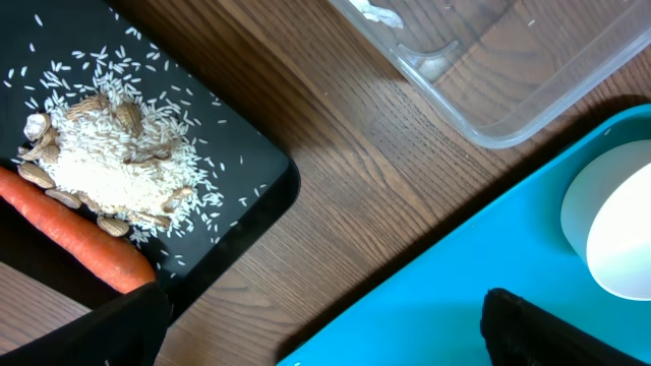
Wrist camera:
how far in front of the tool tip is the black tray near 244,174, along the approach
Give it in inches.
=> That'd be 5.9 in.
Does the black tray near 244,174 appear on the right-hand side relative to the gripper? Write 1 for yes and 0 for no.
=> 0
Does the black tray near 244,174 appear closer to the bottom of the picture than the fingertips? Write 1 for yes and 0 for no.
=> 0.
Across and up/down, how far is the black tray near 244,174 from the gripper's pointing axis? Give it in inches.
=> To center the black tray near 244,174 on the tool axis, the gripper moves 2.4 in left and 1.1 in down.
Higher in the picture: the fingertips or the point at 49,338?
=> The fingertips are higher in the picture.
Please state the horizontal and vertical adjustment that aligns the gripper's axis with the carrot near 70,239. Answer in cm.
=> In the gripper frame, pointing the fingers straight at the carrot near 70,239 calls for a shift of 18.3 cm left and 6.7 cm down.
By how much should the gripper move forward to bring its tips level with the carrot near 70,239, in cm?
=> Close to 12.1 cm.
